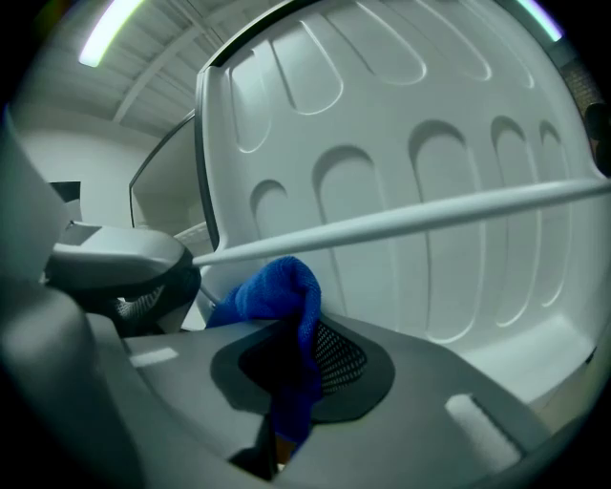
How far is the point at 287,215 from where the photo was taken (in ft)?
0.342

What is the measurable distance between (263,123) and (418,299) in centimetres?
17.3

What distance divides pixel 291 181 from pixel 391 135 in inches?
2.76

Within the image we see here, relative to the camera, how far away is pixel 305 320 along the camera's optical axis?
0.092 meters

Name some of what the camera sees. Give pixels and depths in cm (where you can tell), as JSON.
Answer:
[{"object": "blue cloth", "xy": [276, 296], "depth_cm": 9.0}, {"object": "white rail", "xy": [431, 214]}]

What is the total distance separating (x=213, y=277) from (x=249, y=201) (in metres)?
0.071

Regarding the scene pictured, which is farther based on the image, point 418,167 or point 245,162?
point 245,162

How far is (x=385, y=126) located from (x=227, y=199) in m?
0.126

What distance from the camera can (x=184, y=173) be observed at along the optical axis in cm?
32.3

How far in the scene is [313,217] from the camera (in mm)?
96

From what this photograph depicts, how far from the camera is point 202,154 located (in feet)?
0.385

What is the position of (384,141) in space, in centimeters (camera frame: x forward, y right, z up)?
(6.7, 4.3, 5.7)

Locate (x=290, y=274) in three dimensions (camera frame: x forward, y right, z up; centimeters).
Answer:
(9.5, -1.2, -2.2)

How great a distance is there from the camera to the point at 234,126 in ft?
0.356

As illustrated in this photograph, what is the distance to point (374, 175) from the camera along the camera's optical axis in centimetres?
7.4

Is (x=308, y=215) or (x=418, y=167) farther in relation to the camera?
(x=308, y=215)

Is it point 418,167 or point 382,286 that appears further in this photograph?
point 382,286

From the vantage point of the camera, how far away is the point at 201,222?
443 millimetres
